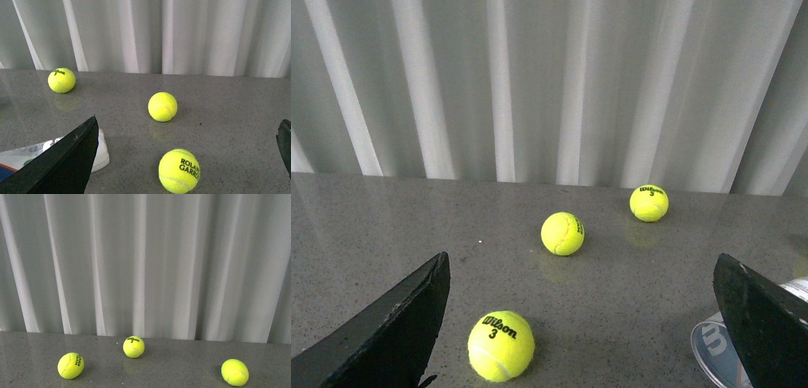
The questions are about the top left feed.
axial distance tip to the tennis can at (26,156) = 171mm
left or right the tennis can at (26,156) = Left
